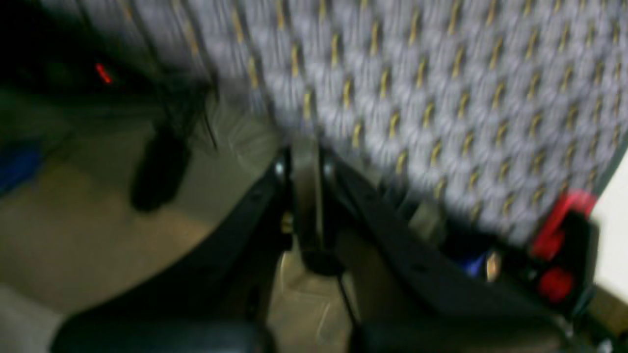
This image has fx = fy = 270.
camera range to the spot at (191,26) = 0.153 m
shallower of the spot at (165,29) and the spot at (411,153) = the spot at (165,29)
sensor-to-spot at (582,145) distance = 0.204 m
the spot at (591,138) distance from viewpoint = 0.204 m
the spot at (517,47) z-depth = 0.182 m
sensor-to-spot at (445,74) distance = 0.181 m
